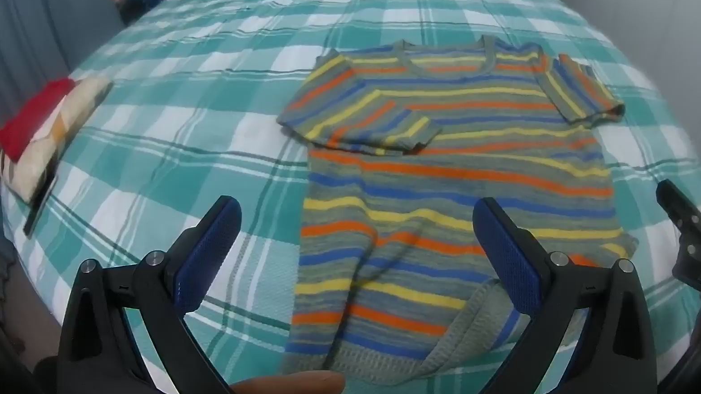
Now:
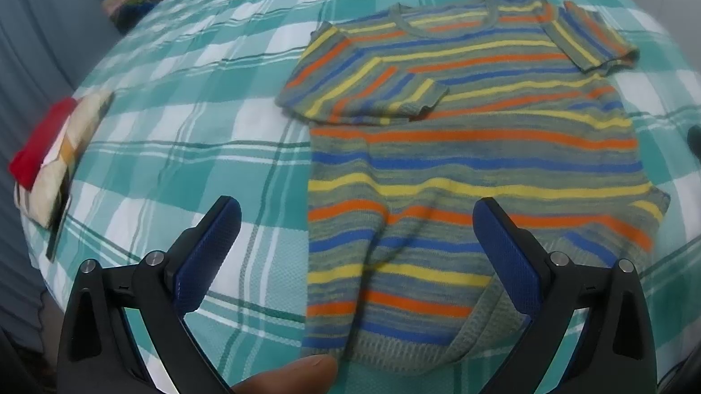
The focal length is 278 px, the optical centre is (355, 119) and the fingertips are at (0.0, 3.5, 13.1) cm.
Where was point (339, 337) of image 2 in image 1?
[323, 344]
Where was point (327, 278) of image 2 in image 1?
[315, 290]
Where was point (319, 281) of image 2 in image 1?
[306, 292]
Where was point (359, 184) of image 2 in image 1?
[352, 207]
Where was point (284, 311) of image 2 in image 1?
[269, 317]
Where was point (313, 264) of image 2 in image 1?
[302, 276]
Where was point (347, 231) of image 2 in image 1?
[338, 249]
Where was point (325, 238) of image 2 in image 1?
[316, 253]
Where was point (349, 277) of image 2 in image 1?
[337, 290]
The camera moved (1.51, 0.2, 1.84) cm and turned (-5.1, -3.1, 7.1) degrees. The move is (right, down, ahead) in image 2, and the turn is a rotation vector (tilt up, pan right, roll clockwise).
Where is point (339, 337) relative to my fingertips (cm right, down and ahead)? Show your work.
Match in image 1: (323, 344)
Lens distortion: too large to triangulate
Depth ~ 13.7 cm
Right of the camera ~ -1.0 cm
Down from the camera ~ 13.9 cm
From the fingertips = (right, down, depth) - fingertips = (-1.0, 13.9, 13.7) - (0.0, 3.5, 13.1) = (-1.0, 10.4, 0.6) cm
Is that point where the fingertips would close? no
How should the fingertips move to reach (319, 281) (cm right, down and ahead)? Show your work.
Match in image 1: (306, 292)
Lens distortion: too large to triangulate
Depth ~ 17.0 cm
Right of the camera ~ -2.6 cm
Down from the camera ~ 11.4 cm
From the fingertips = (right, down, depth) - fingertips = (-2.6, 11.4, 17.0) - (0.0, 3.5, 13.1) = (-2.6, 7.9, 3.9) cm
Is that point where the fingertips would close? no
